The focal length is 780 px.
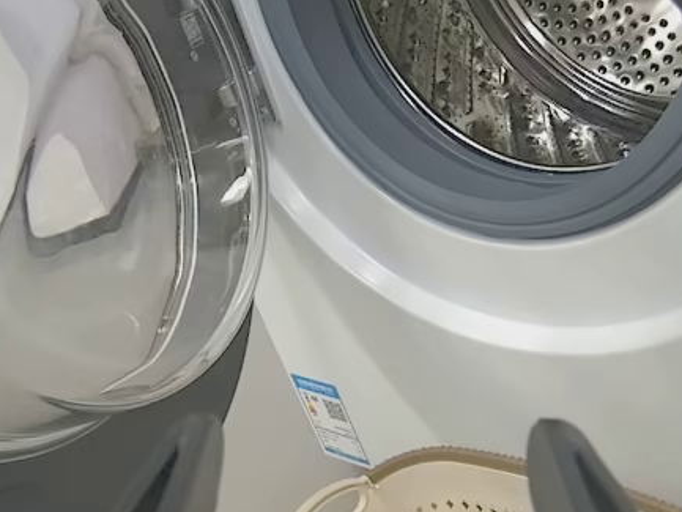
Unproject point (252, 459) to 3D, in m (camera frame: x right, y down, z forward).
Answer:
(-0.095, 0.215, 0.820)

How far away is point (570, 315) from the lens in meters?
0.484

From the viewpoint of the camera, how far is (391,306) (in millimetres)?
569

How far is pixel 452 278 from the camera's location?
0.536m

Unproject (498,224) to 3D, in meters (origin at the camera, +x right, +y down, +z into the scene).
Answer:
(0.096, -0.019, 0.487)

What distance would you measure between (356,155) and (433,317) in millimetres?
124

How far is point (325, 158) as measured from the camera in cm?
54.9

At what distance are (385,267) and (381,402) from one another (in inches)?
5.30

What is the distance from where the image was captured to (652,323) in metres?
0.441

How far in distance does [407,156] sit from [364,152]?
0.029 m

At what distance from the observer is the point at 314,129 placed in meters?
0.539

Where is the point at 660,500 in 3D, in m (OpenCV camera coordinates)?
(0.204, 0.156, 0.493)

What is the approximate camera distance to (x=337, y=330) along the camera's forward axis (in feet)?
2.074

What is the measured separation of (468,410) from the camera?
1.885ft

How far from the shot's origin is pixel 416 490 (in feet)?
1.860
